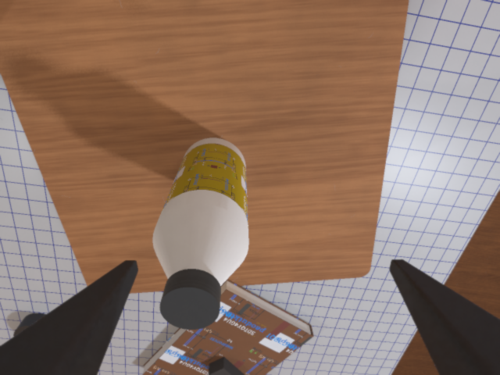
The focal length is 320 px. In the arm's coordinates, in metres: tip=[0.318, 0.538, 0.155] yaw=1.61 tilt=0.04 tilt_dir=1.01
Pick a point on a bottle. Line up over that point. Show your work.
Bottle: at (202, 232)
Spot straight below the gripper: (250, 130)
Error right in the picture ~ -0.032 m
Error up in the picture ~ -0.016 m
Picture right, in the arm's axes = (cos(yaw), sin(yaw)) = (cos(1.61), sin(1.61)) = (-0.039, 0.999)
Picture up, in the arm's axes = (-sin(yaw), cos(yaw)) = (-0.999, -0.039)
Move = error right * picture right + error up * picture up = -0.032 * (-0.039, 0.999) + (-0.016) * (-0.999, -0.039) = (0.017, -0.031) m
Goal = tip + move = (0.318, 0.538) + (0.017, -0.031) = (0.335, 0.507) m
Distance to move = sqrt(0.017**2 + (-0.031)**2) = 0.035 m
Lined up before moving (within 0.02 m)? 0.035 >= 0.02, so no
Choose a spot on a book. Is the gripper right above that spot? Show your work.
Book: at (233, 337)
Spot straight below the gripper: (250, 130)
Error right in the picture ~ -0.024 m
Error up in the picture ~ -0.263 m
Picture right, in the arm's axes = (cos(yaw), sin(yaw)) = (cos(1.61), sin(1.61)) = (-0.039, 0.999)
Picture up, in the arm's axes = (-sin(yaw), cos(yaw)) = (-0.999, -0.039)
Move = error right * picture right + error up * picture up = -0.024 * (-0.039, 0.999) + (-0.263) * (-0.999, -0.039) = (0.264, -0.014) m
Goal = tip + move = (0.318, 0.538) + (0.264, -0.014) = (0.582, 0.524) m
Distance to move = sqrt(0.264**2 + (-0.014)**2) = 0.264 m
Lined up (within 0.02 m)? 0.264 >= 0.02, so no
